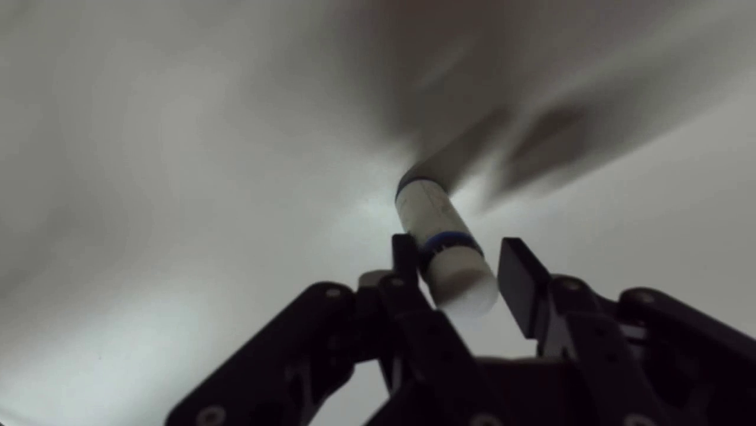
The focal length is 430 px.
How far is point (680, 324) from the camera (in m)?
0.11
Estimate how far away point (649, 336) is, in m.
0.12
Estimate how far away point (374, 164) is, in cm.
20.7
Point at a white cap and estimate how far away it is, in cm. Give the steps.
Pixel: (460, 278)
Edge pixels: (442, 250), (479, 315)
Size in the image = sqrt((479 - 442)^2 + (315 - 250)^2) = 75 px
Physical size ≈ 2.4 cm
Depth = focal length * physical size / size in the image = 430 * 2.4 / 75 = 13.8 cm
